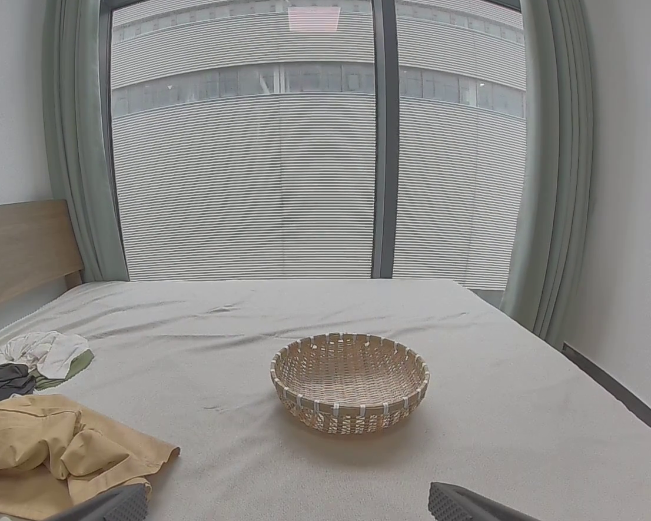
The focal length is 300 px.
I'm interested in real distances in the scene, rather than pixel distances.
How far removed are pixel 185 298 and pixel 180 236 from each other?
1.725 ft

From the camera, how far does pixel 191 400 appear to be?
49.9 centimetres

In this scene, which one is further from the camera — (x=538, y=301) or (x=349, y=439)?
(x=538, y=301)

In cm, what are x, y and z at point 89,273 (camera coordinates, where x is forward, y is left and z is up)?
(137.9, 127.2, -0.8)

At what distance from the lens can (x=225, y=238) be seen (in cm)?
153.5

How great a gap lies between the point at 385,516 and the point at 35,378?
79.6cm

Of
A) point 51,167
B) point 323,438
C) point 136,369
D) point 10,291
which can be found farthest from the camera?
point 51,167

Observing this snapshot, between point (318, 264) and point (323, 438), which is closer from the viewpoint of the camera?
point (323, 438)

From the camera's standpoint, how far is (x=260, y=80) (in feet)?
4.727

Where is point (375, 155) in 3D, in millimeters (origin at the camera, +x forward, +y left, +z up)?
(1535, -249, 525)

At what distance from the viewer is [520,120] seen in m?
1.424

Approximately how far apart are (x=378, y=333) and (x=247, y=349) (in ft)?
1.172

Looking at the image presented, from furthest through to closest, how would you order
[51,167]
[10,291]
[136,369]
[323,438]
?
[51,167], [10,291], [136,369], [323,438]

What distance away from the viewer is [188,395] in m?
0.514

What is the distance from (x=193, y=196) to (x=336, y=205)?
2.369ft

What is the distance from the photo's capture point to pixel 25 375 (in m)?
0.470

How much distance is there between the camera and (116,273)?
1412 mm

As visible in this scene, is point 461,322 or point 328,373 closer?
point 328,373

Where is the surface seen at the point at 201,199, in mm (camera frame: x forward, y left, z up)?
(1503, 622, 332)

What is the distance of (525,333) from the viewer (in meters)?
0.868

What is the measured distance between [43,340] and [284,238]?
1.150 metres

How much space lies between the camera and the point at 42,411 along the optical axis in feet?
1.002

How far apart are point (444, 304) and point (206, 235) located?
1.171 meters
